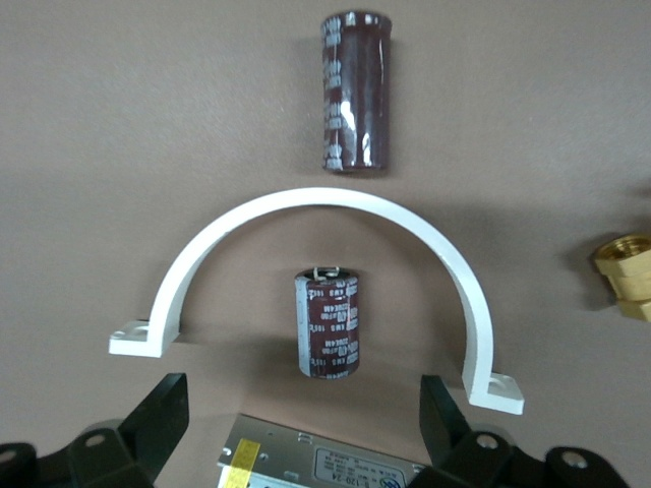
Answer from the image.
(1) To shift the view from the brass fitting located at x=626, y=275 toward the metal power supply located at x=316, y=463, should the camera pan right or left?
Solution: left
(2) If x runs from the photo's left edge rightward, is the metal power supply located at x=316, y=463's x minus the brass fitting located at x=626, y=275's x negative?
Solution: yes
(3) If objects in the photo were listed from top to bottom, which of the metal power supply located at x=316, y=463 or the brass fitting located at x=626, y=275 would come later?
Solution: the metal power supply
